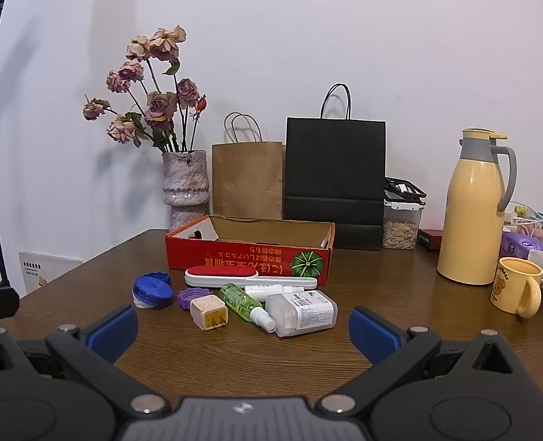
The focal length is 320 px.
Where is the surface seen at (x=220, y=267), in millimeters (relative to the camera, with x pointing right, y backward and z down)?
(-94, -586, 87)

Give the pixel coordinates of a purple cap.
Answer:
[191, 295]

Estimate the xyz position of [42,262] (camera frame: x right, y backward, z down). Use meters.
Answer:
(-0.978, -1.131, 0.176)

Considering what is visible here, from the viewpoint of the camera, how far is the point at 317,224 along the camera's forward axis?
79.6 centimetres

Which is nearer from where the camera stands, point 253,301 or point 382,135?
point 253,301

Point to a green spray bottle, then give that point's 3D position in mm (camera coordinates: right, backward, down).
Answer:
(248, 306), at (-32, -452, 123)

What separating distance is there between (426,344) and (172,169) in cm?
83.8

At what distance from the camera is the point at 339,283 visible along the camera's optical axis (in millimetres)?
605

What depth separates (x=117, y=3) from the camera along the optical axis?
871mm

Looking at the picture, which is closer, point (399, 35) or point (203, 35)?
point (399, 35)

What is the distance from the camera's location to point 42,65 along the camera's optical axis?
0.95 m

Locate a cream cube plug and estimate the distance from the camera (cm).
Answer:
[209,312], 42.1 cm

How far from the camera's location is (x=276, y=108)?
2.927 feet

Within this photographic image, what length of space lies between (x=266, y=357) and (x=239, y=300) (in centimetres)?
11.5

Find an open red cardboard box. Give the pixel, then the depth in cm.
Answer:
(248, 259), 60.7 cm

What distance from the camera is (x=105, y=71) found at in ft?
3.06

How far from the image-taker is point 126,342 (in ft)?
0.36

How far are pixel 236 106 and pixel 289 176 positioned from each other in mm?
280

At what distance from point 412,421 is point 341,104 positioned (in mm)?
911

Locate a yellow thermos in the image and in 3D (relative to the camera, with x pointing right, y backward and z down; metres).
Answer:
(473, 209), at (0.402, -0.555, -0.024)

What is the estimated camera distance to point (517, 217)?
2.060 feet

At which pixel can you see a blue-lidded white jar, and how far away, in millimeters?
(153, 295), 462 millimeters

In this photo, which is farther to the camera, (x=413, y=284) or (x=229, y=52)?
(x=229, y=52)
